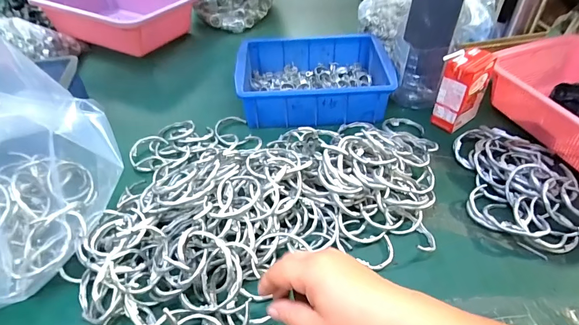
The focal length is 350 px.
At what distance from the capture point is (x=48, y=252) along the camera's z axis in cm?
38.5

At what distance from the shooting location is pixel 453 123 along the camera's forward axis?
0.531 m

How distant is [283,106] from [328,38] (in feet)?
0.603

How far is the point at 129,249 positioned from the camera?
37.5cm

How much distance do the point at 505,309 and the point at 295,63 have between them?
0.493 meters

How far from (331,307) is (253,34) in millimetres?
685

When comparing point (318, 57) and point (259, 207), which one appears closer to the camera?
point (259, 207)

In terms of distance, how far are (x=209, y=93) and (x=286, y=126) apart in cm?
19.9

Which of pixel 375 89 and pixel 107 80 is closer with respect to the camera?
pixel 375 89

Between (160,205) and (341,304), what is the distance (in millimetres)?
236

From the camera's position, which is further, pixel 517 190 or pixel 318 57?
pixel 318 57

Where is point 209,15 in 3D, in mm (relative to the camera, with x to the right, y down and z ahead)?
(-182, -337, 807)

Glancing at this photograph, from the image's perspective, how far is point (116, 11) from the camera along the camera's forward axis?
868 millimetres

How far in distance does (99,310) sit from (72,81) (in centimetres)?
40.8

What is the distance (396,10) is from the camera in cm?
64.4

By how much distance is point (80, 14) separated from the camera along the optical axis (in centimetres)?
70.0

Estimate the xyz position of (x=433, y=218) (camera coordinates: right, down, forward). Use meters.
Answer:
(0.177, 0.070, 0.435)

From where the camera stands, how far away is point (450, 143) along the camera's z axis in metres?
0.525

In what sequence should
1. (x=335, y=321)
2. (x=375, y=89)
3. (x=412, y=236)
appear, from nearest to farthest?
(x=335, y=321), (x=412, y=236), (x=375, y=89)

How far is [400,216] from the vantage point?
16.89 inches

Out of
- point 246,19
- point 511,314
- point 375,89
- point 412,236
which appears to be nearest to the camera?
point 511,314

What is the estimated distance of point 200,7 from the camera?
81.0 centimetres

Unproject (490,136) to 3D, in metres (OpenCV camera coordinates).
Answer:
(0.285, -0.037, 0.500)
